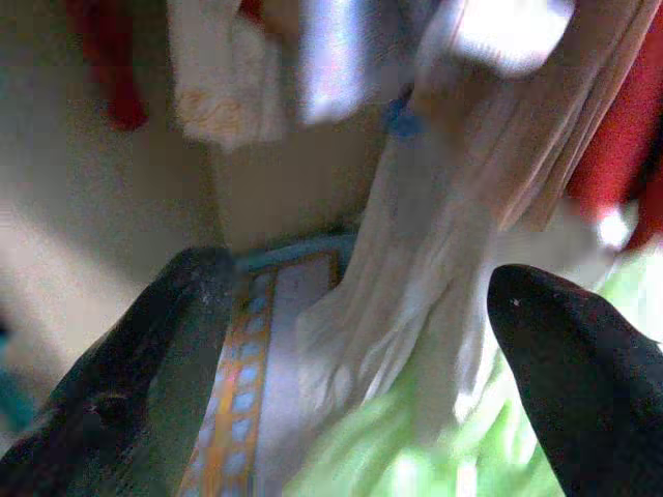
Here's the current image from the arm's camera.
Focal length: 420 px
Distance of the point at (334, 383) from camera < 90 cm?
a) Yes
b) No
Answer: a) Yes
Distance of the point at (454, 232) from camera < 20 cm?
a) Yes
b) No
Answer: b) No
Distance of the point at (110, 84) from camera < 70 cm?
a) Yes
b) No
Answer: a) Yes
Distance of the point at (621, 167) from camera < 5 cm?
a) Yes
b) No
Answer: b) No
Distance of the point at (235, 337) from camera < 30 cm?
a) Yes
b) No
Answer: b) No
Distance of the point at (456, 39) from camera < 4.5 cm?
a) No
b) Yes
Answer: a) No
